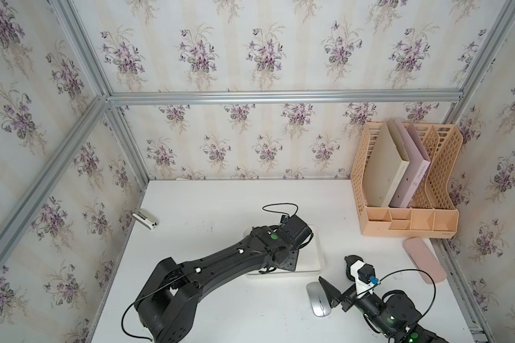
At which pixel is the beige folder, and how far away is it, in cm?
(385, 165), 101.8 cm
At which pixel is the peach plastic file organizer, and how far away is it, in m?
(432, 211), 1.015 m
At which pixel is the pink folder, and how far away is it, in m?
(418, 166), 0.882 m
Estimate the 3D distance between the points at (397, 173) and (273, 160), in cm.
50.4
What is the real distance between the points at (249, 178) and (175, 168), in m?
0.316
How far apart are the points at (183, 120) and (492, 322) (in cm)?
123.8
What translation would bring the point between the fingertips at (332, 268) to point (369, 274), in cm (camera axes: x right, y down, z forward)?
5.4, -1.5, -13.2
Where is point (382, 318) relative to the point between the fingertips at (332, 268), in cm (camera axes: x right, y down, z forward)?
8.4, 8.2, -13.2
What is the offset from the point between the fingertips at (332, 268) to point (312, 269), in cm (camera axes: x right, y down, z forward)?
-2.7, 4.6, 18.9
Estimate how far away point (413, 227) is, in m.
1.018
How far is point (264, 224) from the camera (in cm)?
107.6
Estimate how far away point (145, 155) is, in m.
1.175
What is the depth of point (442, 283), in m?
0.929
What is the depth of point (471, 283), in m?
0.968
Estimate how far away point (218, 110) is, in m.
1.042
